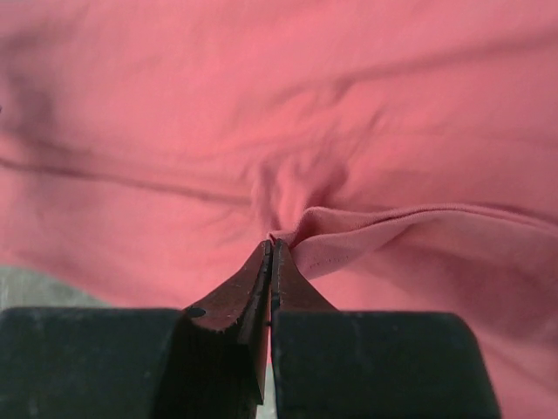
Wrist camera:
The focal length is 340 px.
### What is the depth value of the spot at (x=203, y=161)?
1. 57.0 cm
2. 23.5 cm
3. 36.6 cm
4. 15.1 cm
2.

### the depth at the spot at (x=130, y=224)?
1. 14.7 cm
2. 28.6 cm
2.

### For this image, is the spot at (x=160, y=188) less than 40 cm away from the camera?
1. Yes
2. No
1.

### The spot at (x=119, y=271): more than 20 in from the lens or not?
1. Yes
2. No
2.

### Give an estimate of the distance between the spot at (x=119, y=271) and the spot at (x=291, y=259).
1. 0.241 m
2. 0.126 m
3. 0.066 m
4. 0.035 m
1.

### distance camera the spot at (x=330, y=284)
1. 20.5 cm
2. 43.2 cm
1.

